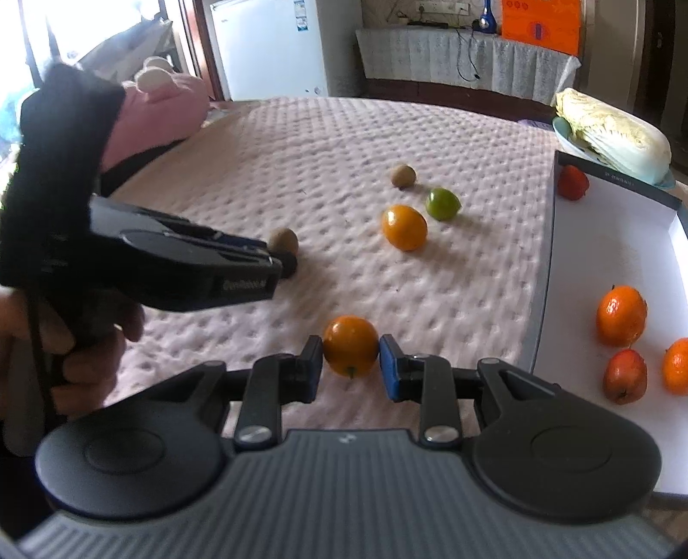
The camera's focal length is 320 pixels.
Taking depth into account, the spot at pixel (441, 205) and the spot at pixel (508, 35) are 1579 millimetres apart.
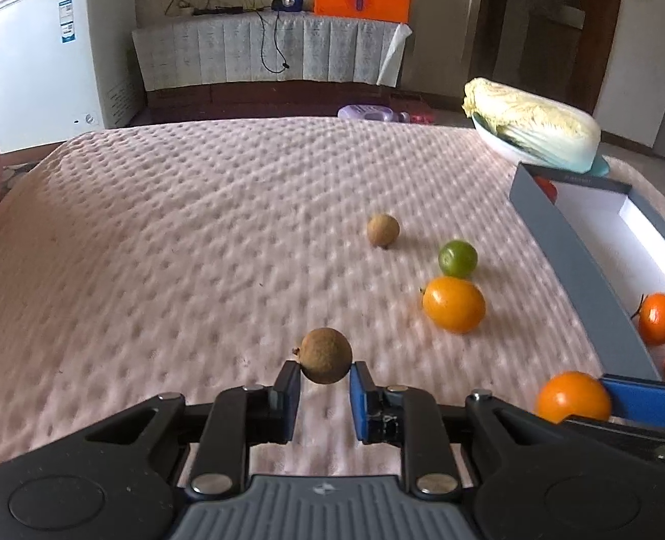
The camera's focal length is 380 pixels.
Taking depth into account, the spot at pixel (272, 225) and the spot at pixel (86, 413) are 192 millimetres apart.
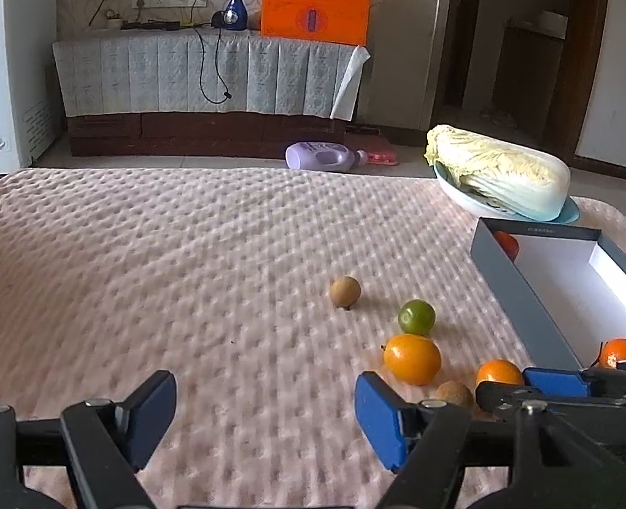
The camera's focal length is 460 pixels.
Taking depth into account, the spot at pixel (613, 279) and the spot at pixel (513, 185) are 166 millimetres apart.
